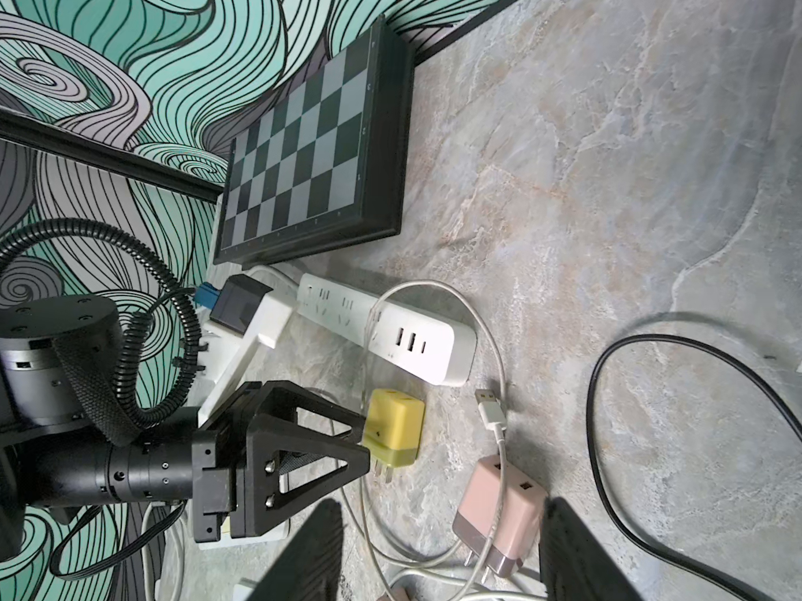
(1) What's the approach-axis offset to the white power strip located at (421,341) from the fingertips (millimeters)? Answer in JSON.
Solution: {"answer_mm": 171}
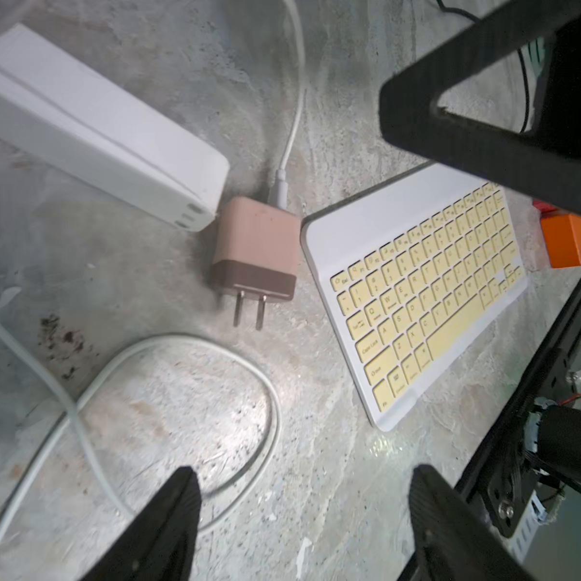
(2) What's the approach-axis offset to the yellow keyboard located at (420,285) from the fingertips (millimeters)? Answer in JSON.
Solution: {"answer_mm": 171}
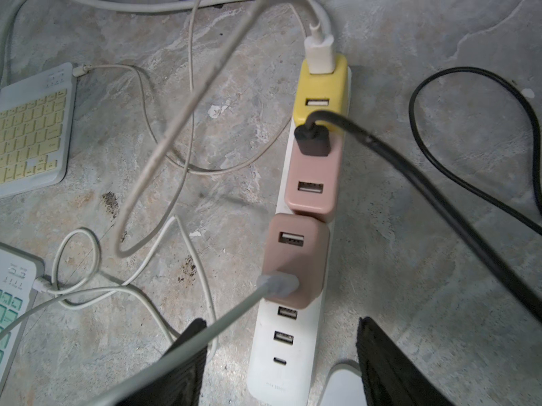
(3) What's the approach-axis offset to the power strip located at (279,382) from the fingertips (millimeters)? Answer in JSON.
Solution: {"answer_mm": 18}
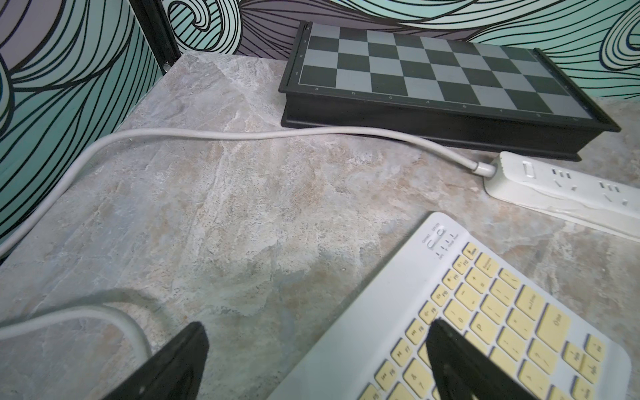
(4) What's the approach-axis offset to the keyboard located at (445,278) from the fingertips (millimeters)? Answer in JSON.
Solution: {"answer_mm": 71}
